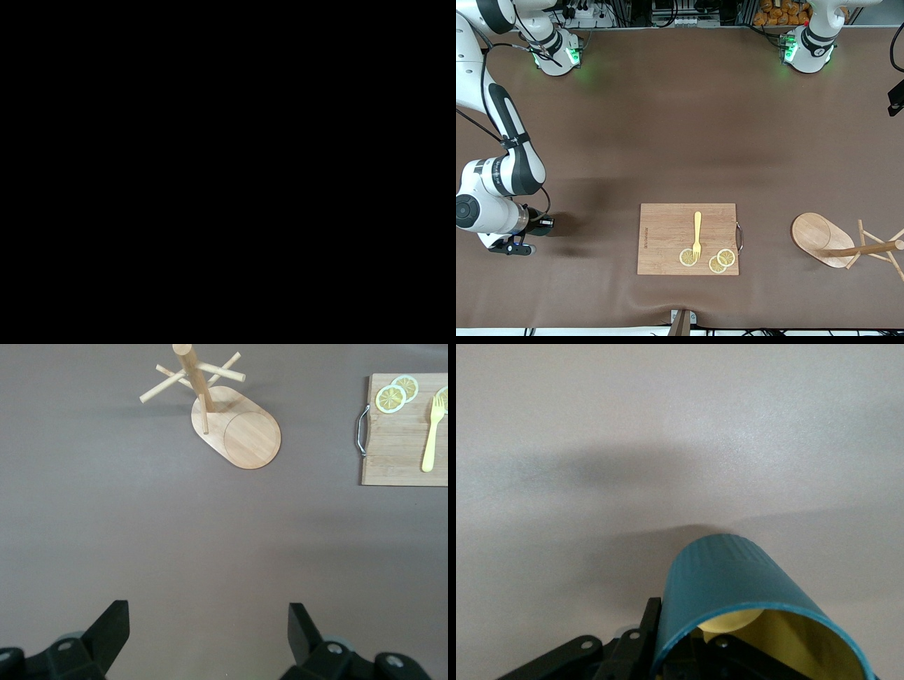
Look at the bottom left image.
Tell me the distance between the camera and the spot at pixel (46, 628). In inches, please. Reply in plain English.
The image puts the spot at pixel (46, 628) at a depth of 27.7 inches.
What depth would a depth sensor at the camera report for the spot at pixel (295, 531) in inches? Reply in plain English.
Along the camera's viewing axis, the spot at pixel (295, 531) is 25.3 inches out.
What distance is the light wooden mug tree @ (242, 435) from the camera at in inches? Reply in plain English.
In this image, the depth of the light wooden mug tree @ (242, 435) is roughly 24.2 inches.
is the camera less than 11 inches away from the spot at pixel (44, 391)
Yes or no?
no
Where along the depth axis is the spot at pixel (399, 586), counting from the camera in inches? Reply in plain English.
The distance between the camera and the spot at pixel (399, 586) comes out to 25.4 inches.
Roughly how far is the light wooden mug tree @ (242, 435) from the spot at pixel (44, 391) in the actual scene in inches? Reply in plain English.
The spot at pixel (44, 391) lies at a distance from the light wooden mug tree @ (242, 435) of about 18.8 inches.
